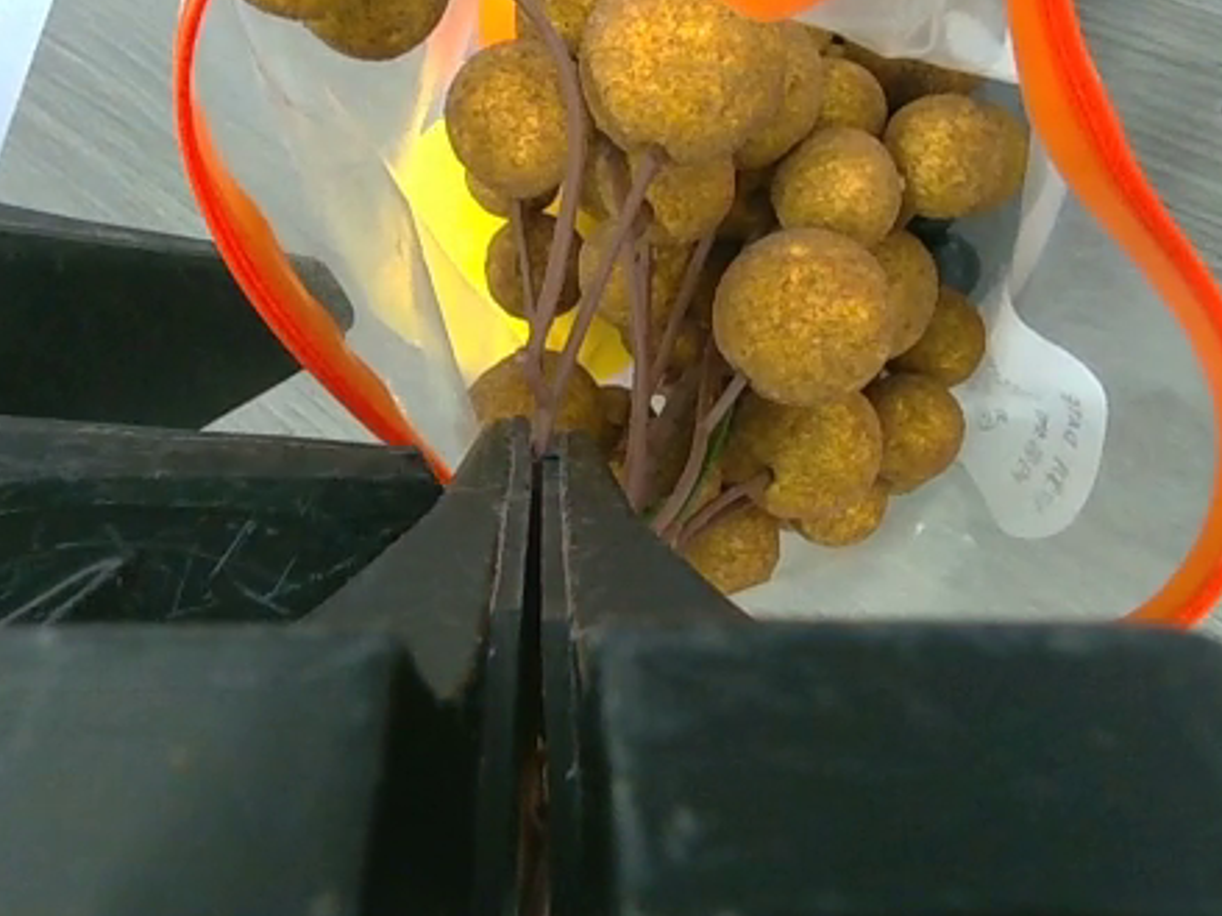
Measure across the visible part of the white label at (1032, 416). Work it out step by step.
True size ≈ 4.7 cm
Endpoints: (993, 513), (1061, 348)
Apparent size = √((1061 - 993)² + (513 - 348)²) = 178 px
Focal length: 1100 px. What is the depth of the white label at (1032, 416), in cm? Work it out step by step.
Depth = focal length × true size / apparent size = 1100 × 4.7 / 178 = 29.0 cm
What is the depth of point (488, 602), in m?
0.086
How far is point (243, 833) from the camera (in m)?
0.031
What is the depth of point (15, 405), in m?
0.155
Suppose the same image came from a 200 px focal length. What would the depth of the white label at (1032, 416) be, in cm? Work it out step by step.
Depth = focal length × true size / apparent size = 200 × 4.7 / 178 = 5.3 cm
